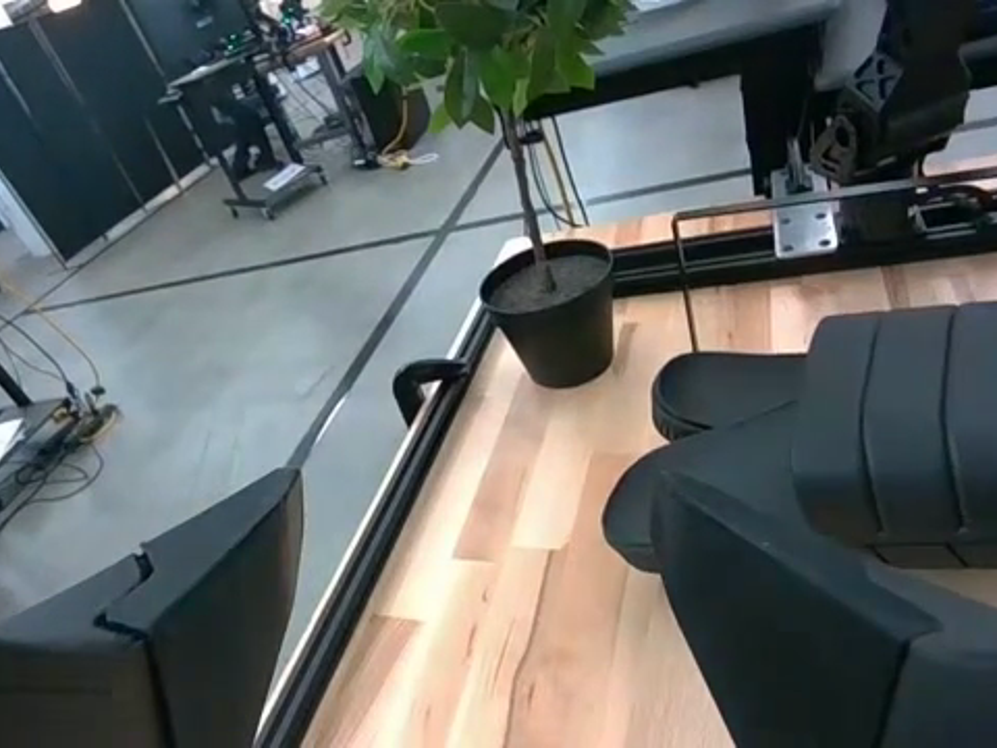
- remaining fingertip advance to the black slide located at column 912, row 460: 15 cm.
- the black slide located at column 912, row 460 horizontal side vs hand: Right.
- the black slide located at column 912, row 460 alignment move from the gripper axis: 19 cm to the right, then 7 cm down.
